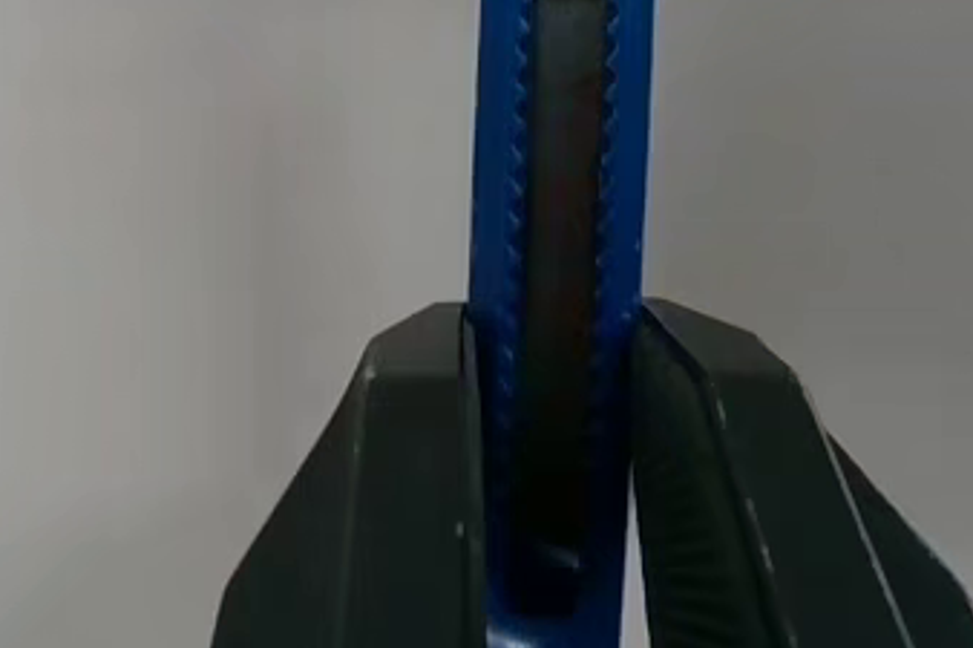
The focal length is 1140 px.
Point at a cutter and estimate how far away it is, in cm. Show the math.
Pixel: (568, 12)
Edge pixels: (477, 146), (647, 157)
Size in the image = √((647 - 477)² + (157 - 146)²) = 170 px
Physical size ≈ 1.4 cm
Distance from the camera = focal length · physical size / size in the image = 1140 · 1.4 / 170 = 9.4 cm
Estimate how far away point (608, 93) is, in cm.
9.1
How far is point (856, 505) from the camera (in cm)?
6.7
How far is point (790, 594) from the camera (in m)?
0.062
